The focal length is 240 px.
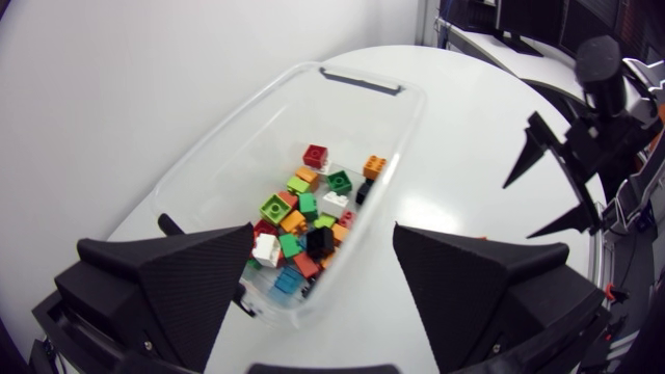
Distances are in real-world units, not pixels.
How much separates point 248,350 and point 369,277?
19.2 cm

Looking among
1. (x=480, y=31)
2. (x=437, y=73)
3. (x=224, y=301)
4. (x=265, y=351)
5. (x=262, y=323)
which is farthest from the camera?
(x=480, y=31)

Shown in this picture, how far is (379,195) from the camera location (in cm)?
16.7

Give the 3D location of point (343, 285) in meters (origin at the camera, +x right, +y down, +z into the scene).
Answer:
(0.027, 0.153, 0.285)

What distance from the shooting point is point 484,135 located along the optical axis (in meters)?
0.439

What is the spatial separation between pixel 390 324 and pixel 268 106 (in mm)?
320

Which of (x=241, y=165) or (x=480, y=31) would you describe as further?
(x=480, y=31)

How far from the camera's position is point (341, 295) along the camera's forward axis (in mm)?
276

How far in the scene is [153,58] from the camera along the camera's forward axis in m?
0.318

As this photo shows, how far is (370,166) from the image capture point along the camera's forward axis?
1.112 ft

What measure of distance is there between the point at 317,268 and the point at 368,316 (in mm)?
94

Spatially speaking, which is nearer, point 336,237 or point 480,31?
point 336,237

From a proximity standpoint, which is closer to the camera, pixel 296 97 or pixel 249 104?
pixel 249 104

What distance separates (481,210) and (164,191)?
446 mm

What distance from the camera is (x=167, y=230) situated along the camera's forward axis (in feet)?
0.499

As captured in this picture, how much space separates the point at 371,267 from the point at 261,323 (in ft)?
0.552

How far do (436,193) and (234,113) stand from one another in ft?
1.079

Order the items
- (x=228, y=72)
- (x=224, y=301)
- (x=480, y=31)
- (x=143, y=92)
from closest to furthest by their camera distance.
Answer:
(x=224, y=301) < (x=143, y=92) < (x=228, y=72) < (x=480, y=31)

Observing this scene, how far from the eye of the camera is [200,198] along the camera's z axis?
23.3cm

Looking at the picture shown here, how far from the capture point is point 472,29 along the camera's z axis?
92.1 centimetres

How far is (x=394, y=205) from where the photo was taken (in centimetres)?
35.6

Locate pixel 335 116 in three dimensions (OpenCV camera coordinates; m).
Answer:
(0.020, -0.084, 0.368)

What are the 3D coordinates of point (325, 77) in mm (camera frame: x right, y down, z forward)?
(4, -131, 317)
